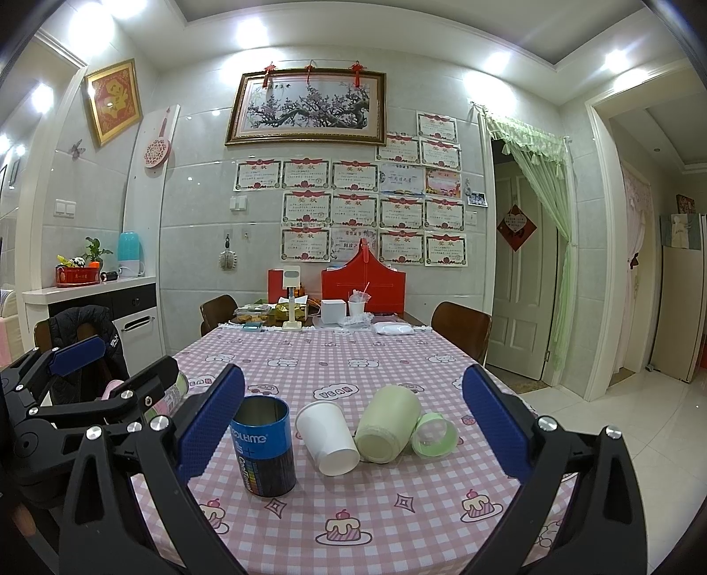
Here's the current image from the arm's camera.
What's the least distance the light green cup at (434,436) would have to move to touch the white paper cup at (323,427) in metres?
approximately 0.079 metres
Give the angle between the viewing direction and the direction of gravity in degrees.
approximately 84 degrees
